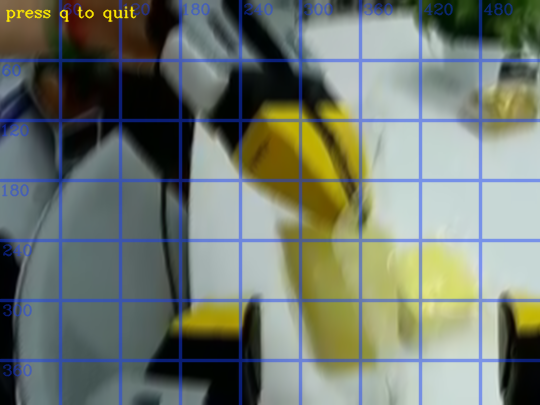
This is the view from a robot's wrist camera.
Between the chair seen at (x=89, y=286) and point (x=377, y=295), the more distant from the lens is the chair seen at (x=89, y=286).
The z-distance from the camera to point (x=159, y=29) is 143 mm.
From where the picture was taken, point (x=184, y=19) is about 126 mm away.
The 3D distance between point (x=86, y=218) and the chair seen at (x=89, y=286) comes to 79 mm.
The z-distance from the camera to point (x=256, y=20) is 154 mm.
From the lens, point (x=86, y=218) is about 386 mm away.
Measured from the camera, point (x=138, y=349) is 361 mm away.
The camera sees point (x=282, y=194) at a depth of 130 mm.
